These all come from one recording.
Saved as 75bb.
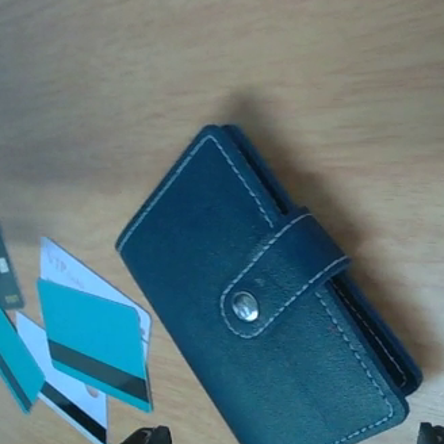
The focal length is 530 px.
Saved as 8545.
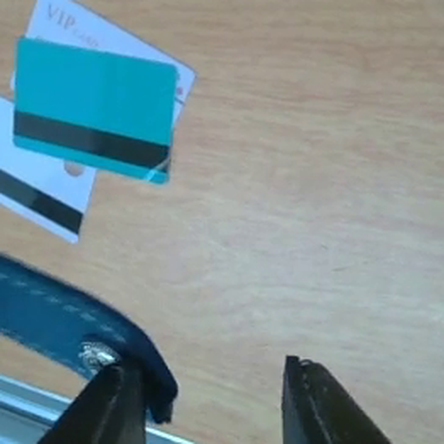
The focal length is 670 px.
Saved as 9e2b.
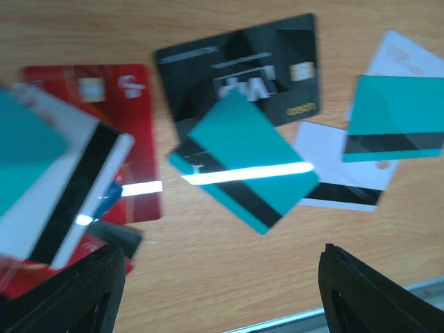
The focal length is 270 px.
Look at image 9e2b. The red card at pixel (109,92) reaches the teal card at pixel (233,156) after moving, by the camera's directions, 0.06 m to the right, 0.03 m down and 0.03 m forward.
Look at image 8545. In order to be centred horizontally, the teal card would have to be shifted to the right.
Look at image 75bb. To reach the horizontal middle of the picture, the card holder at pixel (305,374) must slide left.
